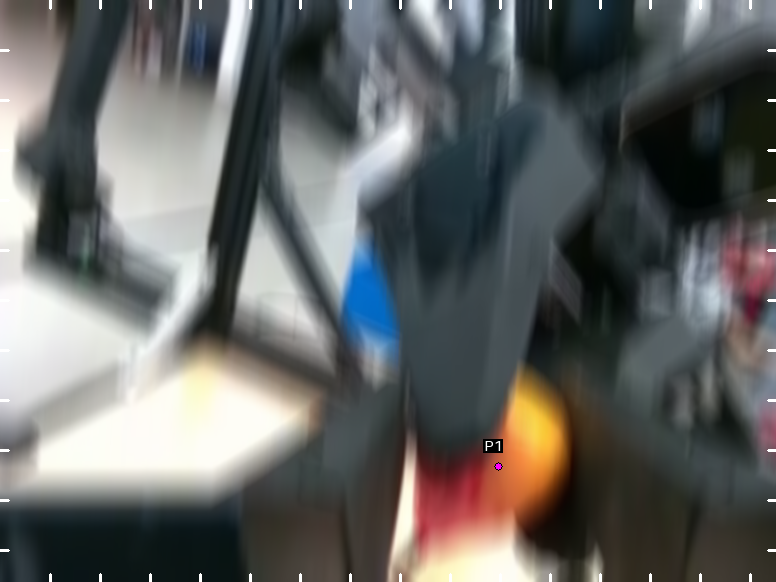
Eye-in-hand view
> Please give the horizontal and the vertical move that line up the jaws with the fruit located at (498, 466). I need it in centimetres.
0.2 centimeters to the right and 0.3 centimeters down
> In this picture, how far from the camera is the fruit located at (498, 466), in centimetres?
Around 8.8 centimeters
